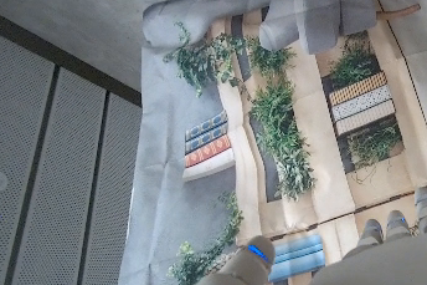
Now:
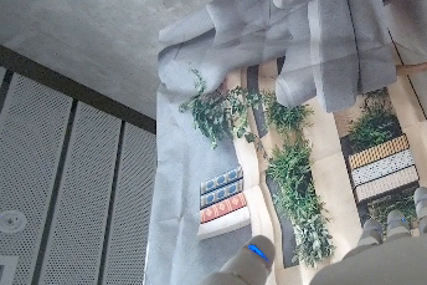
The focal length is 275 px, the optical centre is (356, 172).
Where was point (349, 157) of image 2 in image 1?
[330, 95]
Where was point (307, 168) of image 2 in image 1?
[289, 107]
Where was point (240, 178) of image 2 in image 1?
[224, 122]
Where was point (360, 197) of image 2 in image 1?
[340, 131]
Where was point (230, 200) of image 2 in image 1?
[214, 144]
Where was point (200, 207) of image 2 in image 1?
[185, 152]
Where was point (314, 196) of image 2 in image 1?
[296, 132]
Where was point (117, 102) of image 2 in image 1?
[101, 72]
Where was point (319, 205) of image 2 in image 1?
[301, 141]
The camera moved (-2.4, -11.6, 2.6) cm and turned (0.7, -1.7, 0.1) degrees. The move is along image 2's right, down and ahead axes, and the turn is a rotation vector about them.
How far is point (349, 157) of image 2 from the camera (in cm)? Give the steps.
Match in image 1: (330, 95)
Lens distortion: small, but non-square pixels can throw off triangulation
Depth by eye ≈ 56.8 cm
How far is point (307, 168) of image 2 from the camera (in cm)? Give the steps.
Match in image 1: (289, 107)
Lens distortion: small, but non-square pixels can throw off triangulation
Depth by eye ≈ 58.6 cm
